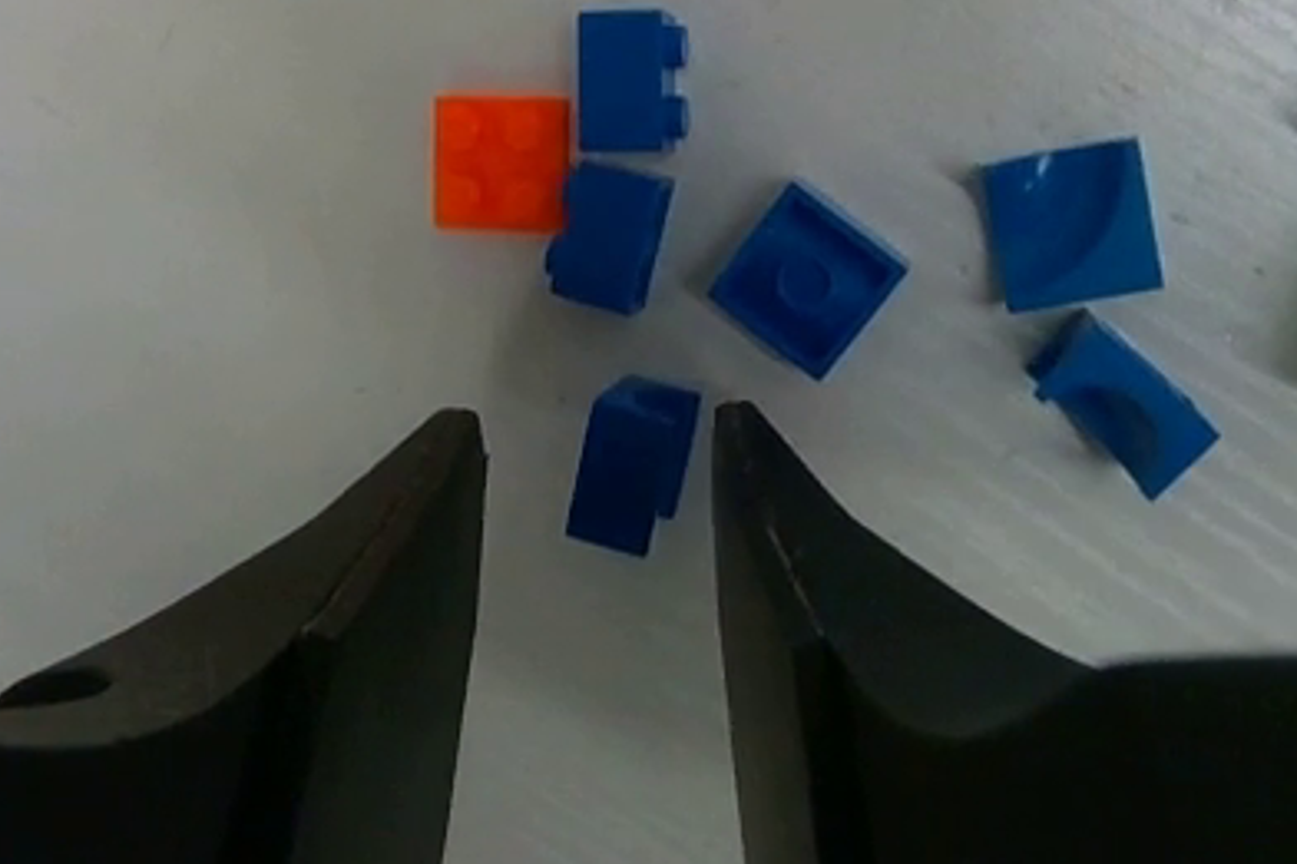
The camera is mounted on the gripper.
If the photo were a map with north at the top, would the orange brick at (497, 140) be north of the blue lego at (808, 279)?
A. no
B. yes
B
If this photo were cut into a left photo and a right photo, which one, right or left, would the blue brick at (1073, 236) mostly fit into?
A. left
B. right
B
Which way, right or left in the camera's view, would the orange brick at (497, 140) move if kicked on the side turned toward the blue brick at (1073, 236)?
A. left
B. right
A
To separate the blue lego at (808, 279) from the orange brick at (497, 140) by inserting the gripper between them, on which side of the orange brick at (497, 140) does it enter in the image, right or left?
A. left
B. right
B
